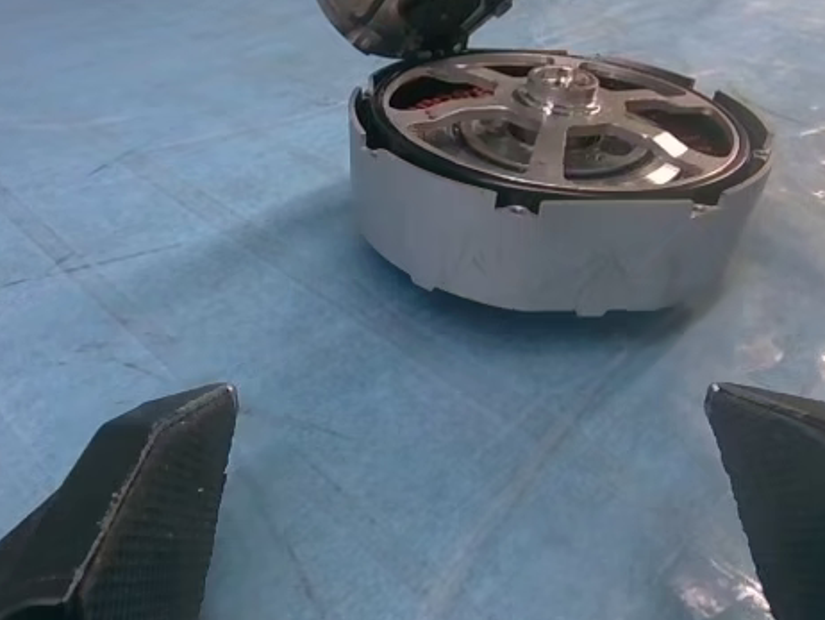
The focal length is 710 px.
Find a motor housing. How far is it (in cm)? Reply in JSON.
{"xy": [552, 229], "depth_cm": 12.4}
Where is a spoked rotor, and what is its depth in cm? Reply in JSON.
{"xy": [570, 113], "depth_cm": 14.5}
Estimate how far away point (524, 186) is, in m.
0.123
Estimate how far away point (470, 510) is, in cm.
11.3
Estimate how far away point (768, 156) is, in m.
0.138
